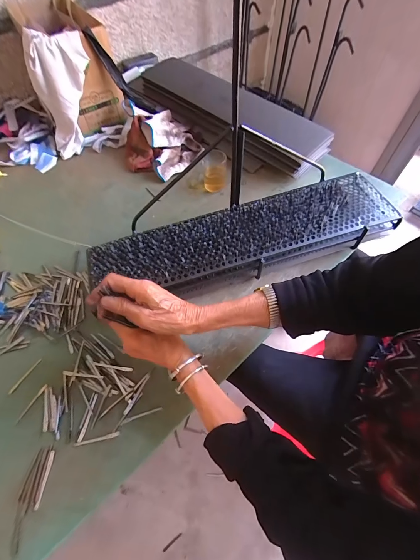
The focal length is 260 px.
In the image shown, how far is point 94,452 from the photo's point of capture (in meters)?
0.39

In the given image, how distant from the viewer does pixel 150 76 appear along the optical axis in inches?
32.24

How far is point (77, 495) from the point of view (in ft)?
1.19

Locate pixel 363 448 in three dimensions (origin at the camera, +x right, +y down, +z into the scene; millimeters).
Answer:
(234, 257, 399)

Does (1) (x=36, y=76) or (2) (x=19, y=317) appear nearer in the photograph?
(2) (x=19, y=317)

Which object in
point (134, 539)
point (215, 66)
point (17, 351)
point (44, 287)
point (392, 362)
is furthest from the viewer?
point (215, 66)

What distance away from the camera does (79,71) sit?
662mm

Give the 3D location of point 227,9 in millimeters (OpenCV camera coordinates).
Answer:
(82, -1248, 1205)

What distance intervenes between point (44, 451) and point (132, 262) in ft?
1.04

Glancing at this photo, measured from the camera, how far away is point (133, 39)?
1.01m

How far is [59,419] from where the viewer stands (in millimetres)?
413

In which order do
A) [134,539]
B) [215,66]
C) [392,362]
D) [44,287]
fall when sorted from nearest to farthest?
[392,362]
[44,287]
[134,539]
[215,66]

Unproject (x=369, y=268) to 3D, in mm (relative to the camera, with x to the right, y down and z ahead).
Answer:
(204, -15, 336)

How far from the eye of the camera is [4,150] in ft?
2.51

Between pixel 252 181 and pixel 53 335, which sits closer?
pixel 53 335

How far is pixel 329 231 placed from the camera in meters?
0.49

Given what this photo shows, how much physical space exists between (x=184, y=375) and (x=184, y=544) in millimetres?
762

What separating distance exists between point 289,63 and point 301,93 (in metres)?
0.29

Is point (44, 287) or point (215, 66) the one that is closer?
point (44, 287)

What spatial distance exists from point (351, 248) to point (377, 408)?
30.3cm

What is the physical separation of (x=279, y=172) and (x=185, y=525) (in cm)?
106.0

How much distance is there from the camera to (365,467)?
0.38 metres

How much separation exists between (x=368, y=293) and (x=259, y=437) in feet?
0.74
